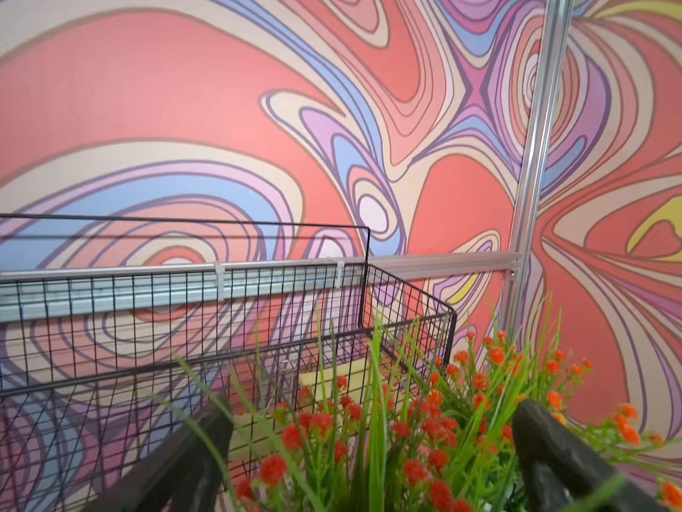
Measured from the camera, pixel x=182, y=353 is 0.34 m away.
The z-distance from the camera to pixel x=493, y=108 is 0.50 m.
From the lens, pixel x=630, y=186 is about 0.43 m away.
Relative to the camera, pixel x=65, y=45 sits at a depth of 0.25 m.
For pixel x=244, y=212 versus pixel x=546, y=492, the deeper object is pixel x=244, y=212.
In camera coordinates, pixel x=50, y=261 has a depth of 0.27 m.
